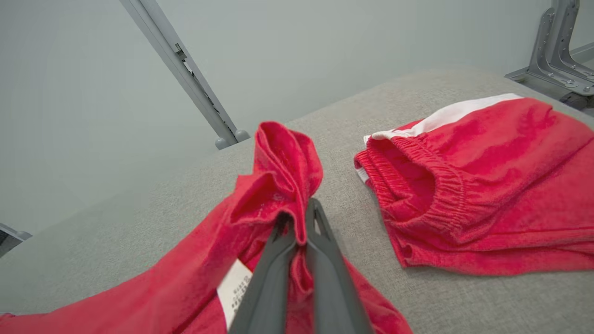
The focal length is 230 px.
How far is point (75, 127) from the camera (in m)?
0.65
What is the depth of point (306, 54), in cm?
59.6
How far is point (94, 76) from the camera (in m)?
0.57
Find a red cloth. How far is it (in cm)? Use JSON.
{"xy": [283, 157], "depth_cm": 11.5}
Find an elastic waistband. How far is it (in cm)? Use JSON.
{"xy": [450, 192], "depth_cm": 12.7}
